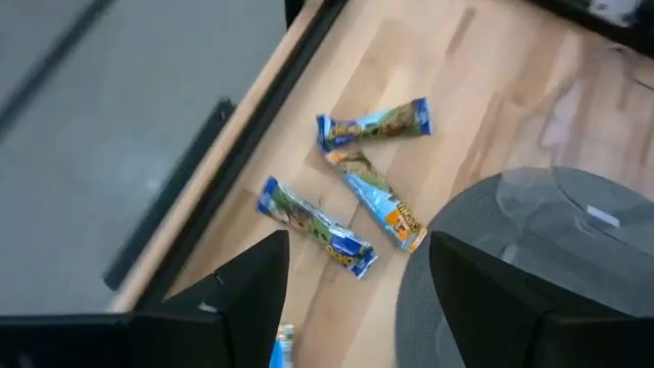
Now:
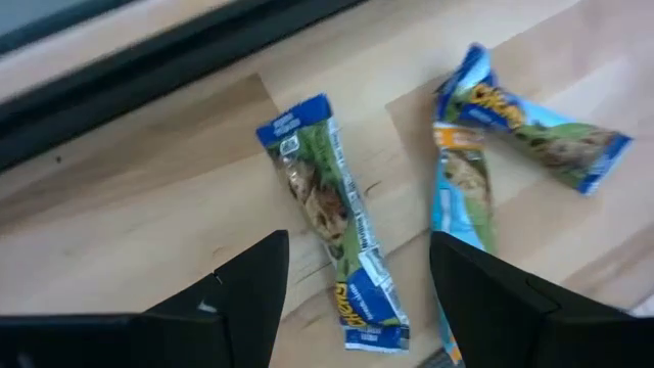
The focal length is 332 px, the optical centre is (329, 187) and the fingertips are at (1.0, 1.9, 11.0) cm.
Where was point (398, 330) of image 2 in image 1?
[371, 253]
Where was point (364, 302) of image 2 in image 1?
[343, 248]
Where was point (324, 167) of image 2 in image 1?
[289, 203]
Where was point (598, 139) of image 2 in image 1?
[406, 109]
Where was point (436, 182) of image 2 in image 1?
[344, 177]
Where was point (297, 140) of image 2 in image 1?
[272, 201]
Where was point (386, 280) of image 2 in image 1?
[348, 232]
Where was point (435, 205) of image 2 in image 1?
[352, 187]
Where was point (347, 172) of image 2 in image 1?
[299, 199]
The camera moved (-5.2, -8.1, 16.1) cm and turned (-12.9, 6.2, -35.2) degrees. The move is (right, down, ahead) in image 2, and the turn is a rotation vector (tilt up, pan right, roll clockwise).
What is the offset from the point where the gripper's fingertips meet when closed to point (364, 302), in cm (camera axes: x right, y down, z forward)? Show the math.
In image 1: (343, 248)
Lens distortion: small
Without the rotation = (343, 248) rotated by (12.9, -6.2, 35.2) degrees = (294, 163)
Parallax in y = 163 − 302 = -139 px
Pixels from centre = 163 − 187 = -24 px
Depth = (focal length × move down − pixels from centre × move ahead) ÷ parallax = (332 × (-8.1) − (-24) × 16.1) ÷ (-139) = (-2689.2 − (-386.4)) ÷ (-139) = -2302.8 ÷ (-139) = 16.6 cm
Right of the camera = (x − centre x) × depth ÷ focal length = (364 − 329) × 16.6 ÷ 332 = 1.8 cm
Down from the camera = (y − centre y) × depth ÷ focal length = (302 − 187) × 16.6 ÷ 332 = 5.8 cm
From the fingertips = (right, down, depth) − fingertips = (1.8, 5.8, 16.6) − (1.0, 1.9, 11.0) = (0.8, 3.9, 5.6) cm
Would closing now pinch that exact spot? no
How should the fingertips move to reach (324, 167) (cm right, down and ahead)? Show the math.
In image 1: (289, 203)
Lens distortion: small
Without the rotation = (289, 203) rotated by (12.9, -6.2, 35.2) degrees = (274, 93)
Parallax in y = 93 − 167 = -74 px
Pixels from centre = 93 − 187 = -94 px
Depth = (focal length × move down − pixels from centre × move ahead) ÷ parallax = (332 × (-8.1) − (-94) × 16.1) ÷ (-74) = (-2689.2 − (-1513.4)) ÷ (-74) = -1175.8 ÷ (-74) = 15.9 cm
Right of the camera = (x − centre x) × depth ÷ focal length = (324 − 329) × 15.9 ÷ 332 = -0.2 cm
Down from the camera = (y − centre y) × depth ÷ focal length = (167 − 187) × 15.9 ÷ 332 = -1.0 cm
From the fingertips = (right, down, depth) − fingertips = (-0.2, -1.0, 15.9) − (1.0, 1.9, 11.0) = (-1.2, -2.9, 4.9) cm
Would closing now pinch that exact spot? no
